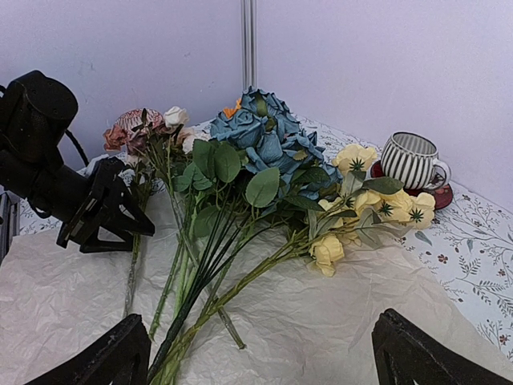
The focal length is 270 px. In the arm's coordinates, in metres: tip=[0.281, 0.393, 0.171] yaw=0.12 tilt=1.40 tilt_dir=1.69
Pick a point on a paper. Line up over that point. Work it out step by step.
Paper: at (305, 324)
Going straight down, the gripper lands: below the image
Offset right in the image ≈ 0.042 m
Offset up in the image ≈ 0.082 m
Image right, in the arm's axes = (cos(yaw), sin(yaw)) = (cos(0.12), sin(0.12)) = (0.993, 0.120)
Image up, in the arm's axes = (-sin(yaw), cos(yaw)) = (-0.120, 0.993)
Move = offset right · image right + offset up · image up = 0.042 · (0.993, 0.120) + 0.082 · (-0.120, 0.993) = (0.032, 0.086) m
New position = tip + move = (0.281, 0.393) + (0.032, 0.086) = (0.313, 0.479) m
Distance to move = √(0.032² + 0.086²) = 0.092 m
Already lined up (within 0.02 m)? 0.092 ≥ 0.02, so no
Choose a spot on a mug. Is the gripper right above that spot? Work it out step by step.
Mug: at (410, 160)
Going straight down, the gripper lands: below the image
Offset right in the image ≈ 0.236 m
Offset up in the image ≈ 0.290 m
Image right, in the arm's axes = (cos(yaw), sin(yaw)) = (cos(0.12), sin(0.12)) = (0.993, 0.120)
Image up, in the arm's axes = (-sin(yaw), cos(yaw)) = (-0.120, 0.993)
Move = offset right · image right + offset up · image up = 0.236 · (0.993, 0.120) + 0.290 · (-0.120, 0.993) = (0.200, 0.316) m
New position = tip + move = (0.281, 0.393) + (0.200, 0.316) = (0.481, 0.709) m
Distance to move = √(0.200² + 0.316²) = 0.374 m
Lined up (within 0.02 m)? 0.374 ≥ 0.02, so no
